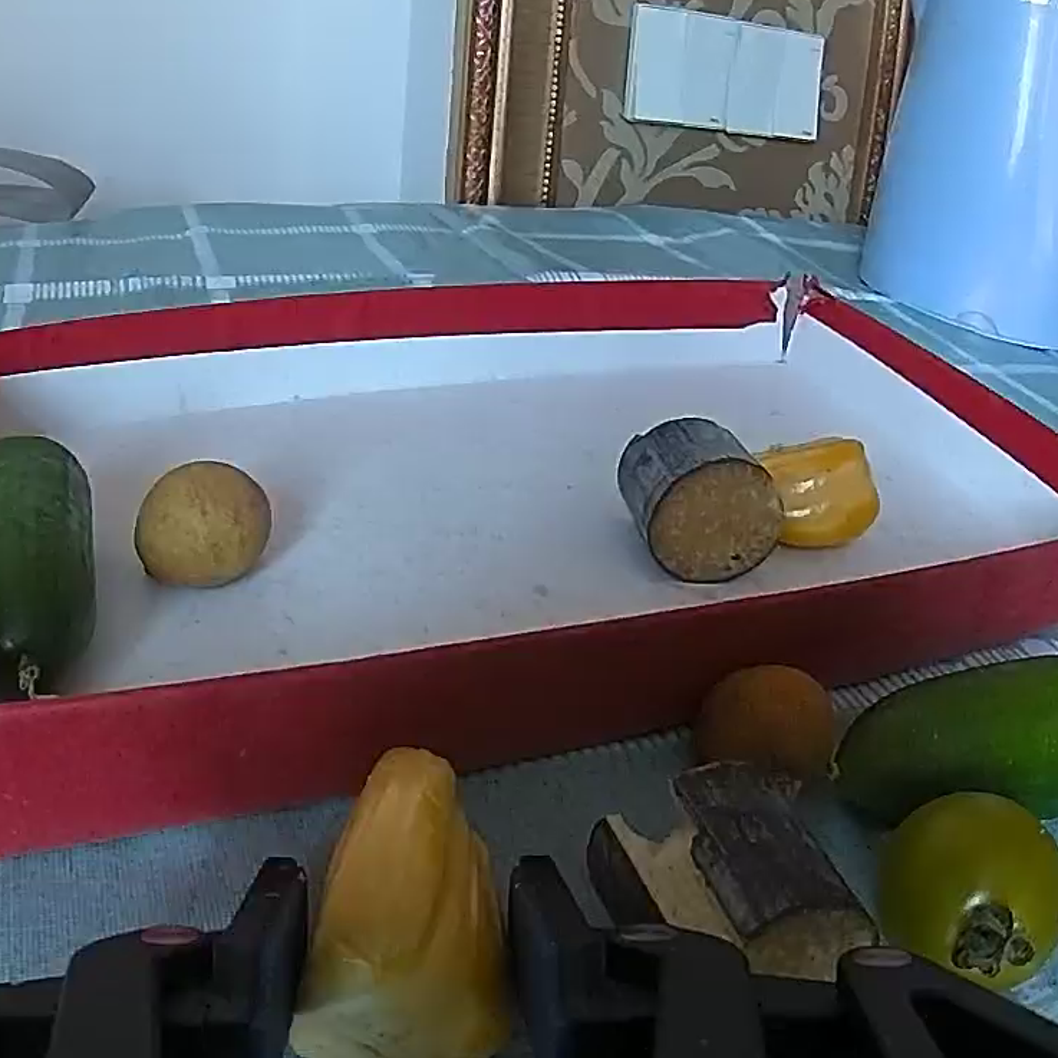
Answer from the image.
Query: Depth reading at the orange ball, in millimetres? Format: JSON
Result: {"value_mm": 194}
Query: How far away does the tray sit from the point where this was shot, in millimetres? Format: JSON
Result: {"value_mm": 196}
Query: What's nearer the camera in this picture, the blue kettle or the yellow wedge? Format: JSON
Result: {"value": "yellow wedge"}
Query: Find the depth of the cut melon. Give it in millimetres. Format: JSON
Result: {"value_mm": 184}
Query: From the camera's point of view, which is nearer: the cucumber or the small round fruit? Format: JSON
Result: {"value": "cucumber"}
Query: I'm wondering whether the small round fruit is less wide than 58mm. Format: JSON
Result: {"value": true}
